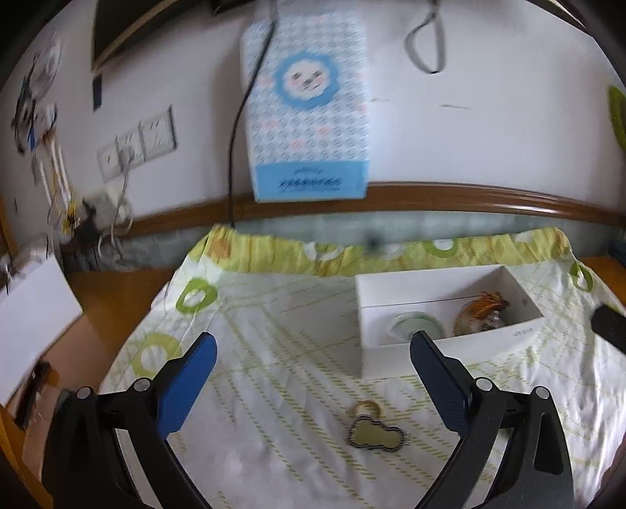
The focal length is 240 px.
In camera coordinates, the point at [125, 262] has a depth of 436 millimetres.
The photo places the point at [319, 296] at a depth of 289 millimetres.
The gourd-shaped pendant near [374, 435] has a depth from the camera of 139 millimetres.
Of the point at [157, 122] and the cloth near [273, 392], the camera is closer to the cloth near [273, 392].
